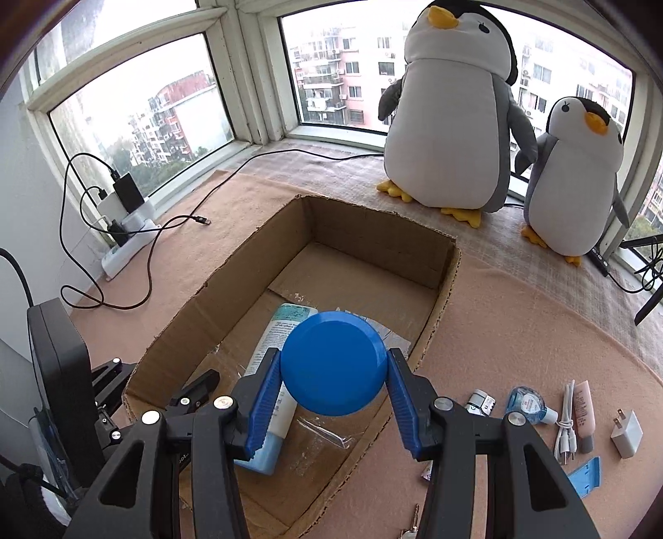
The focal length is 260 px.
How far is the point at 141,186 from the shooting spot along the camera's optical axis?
385 millimetres

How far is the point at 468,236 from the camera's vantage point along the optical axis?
278 mm

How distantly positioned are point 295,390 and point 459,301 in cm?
18.7

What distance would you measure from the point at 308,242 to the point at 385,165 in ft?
0.53

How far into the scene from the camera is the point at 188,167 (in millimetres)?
453

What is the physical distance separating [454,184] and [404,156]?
72 millimetres

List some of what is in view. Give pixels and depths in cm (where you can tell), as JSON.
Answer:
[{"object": "small dropper bottle", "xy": [528, 404], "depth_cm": 14.2}, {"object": "white cable", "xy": [568, 419]}, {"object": "white charger", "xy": [625, 433]}, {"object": "open cardboard box", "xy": [373, 231], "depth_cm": 23.3}, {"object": "white lotion bottle", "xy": [281, 416], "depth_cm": 15.4}, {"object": "round blue lid-like container", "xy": [331, 365], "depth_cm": 10.4}]

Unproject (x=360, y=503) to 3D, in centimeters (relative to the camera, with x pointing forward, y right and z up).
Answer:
(13.7, 2.0, -15.6)

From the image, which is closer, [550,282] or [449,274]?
[449,274]

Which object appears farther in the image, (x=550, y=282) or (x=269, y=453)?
(x=550, y=282)

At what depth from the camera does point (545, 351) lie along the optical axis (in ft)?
0.59

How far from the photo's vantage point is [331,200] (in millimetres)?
234

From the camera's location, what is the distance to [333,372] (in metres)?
0.10

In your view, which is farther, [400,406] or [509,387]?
[509,387]

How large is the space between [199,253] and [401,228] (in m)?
0.26

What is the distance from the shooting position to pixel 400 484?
0.14m

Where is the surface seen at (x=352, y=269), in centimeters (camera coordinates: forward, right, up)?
(25.7, 1.9, 1.9)

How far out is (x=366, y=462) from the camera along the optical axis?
15.7cm
